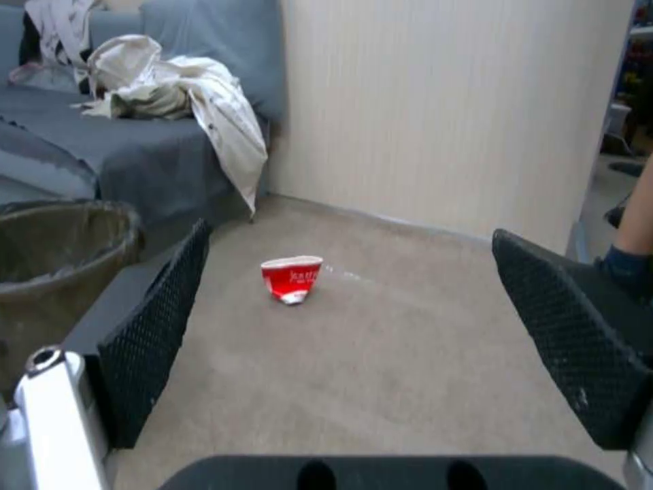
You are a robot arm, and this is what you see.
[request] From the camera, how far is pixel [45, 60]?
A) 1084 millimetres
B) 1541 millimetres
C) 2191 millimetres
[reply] B) 1541 millimetres
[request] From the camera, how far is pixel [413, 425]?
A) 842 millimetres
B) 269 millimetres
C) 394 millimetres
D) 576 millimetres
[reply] D) 576 millimetres
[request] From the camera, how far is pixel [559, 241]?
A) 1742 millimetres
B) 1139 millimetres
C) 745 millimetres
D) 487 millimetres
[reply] B) 1139 millimetres
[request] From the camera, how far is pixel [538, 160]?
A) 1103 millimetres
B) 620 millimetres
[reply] A) 1103 millimetres
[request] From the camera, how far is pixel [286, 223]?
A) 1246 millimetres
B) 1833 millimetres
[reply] A) 1246 millimetres
